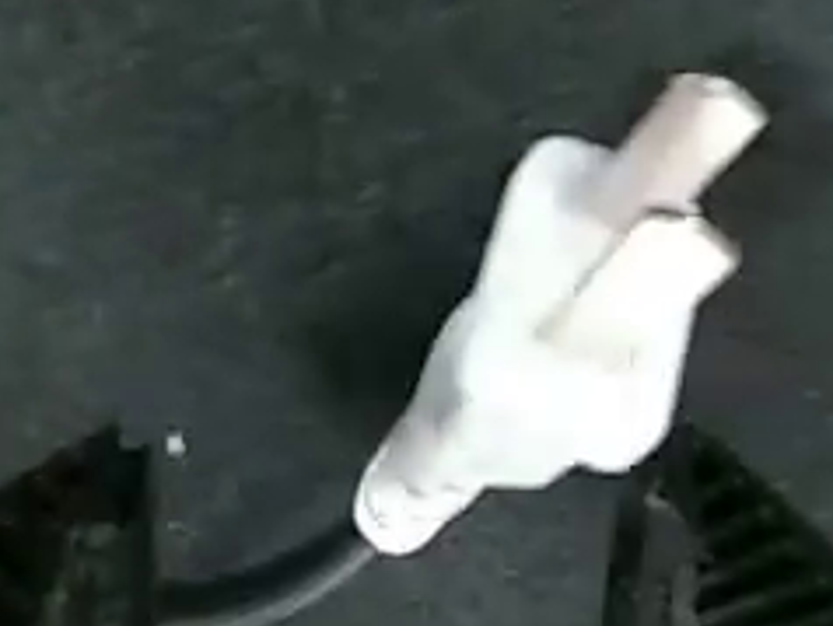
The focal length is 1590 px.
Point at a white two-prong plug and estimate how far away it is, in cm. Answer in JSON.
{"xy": [554, 368], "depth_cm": 11.7}
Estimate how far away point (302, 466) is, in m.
0.15
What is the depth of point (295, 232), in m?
0.13
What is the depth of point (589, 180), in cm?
11.5
